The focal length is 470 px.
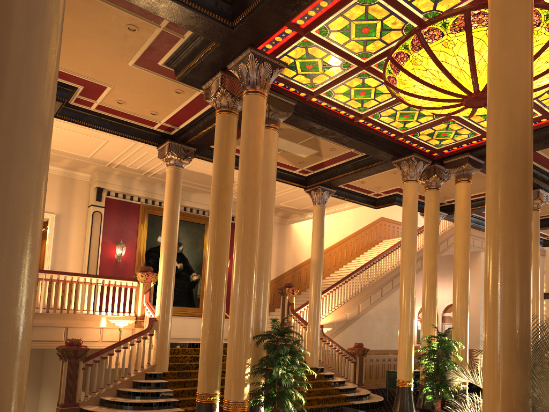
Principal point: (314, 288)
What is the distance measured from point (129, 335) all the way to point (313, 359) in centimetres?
471

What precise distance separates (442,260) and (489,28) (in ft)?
62.8

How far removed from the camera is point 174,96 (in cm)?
876

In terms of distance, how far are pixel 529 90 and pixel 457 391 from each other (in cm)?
750

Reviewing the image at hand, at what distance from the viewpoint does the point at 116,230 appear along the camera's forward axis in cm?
1415

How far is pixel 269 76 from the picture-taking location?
22.7ft

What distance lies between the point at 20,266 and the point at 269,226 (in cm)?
651

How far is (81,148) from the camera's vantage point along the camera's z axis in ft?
38.9

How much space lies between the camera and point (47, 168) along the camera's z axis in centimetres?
157

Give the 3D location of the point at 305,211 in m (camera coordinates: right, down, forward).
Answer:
(-0.24, -2.88, 17.34)

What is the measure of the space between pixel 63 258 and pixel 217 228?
27.3 feet

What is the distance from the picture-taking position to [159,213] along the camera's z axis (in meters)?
15.0

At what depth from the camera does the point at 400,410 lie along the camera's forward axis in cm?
1001

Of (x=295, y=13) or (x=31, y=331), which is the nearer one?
(x=31, y=331)

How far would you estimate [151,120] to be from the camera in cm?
975

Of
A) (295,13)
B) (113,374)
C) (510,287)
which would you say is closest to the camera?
(510,287)

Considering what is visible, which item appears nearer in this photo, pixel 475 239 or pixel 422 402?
pixel 422 402

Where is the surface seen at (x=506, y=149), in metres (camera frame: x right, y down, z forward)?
(1.51, -1.09, 3.63)

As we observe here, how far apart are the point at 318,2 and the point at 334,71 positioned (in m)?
1.63

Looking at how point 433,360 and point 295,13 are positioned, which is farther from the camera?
point 433,360

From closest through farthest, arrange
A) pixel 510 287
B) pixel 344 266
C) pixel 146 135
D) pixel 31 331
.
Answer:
pixel 31 331 < pixel 510 287 < pixel 146 135 < pixel 344 266

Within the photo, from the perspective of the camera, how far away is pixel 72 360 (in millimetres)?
8794

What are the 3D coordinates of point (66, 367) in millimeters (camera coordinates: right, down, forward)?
(-4550, 1466, 8695)
